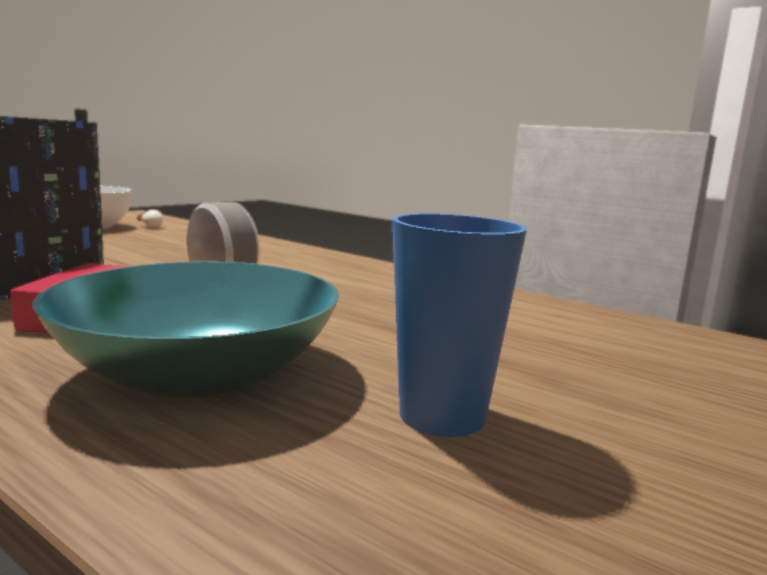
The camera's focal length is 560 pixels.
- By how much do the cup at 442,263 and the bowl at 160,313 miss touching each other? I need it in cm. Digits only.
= 4.3
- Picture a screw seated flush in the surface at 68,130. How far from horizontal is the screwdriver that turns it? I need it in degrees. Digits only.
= 0
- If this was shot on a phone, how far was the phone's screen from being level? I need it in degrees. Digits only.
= 75
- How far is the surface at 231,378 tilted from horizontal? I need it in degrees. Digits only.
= 47
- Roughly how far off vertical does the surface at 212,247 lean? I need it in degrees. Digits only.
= 0
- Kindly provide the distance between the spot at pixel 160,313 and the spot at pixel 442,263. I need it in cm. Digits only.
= 23.9
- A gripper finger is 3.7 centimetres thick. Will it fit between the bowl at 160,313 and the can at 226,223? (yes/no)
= Yes.
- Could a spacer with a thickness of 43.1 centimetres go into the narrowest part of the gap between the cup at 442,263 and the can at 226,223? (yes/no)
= No.
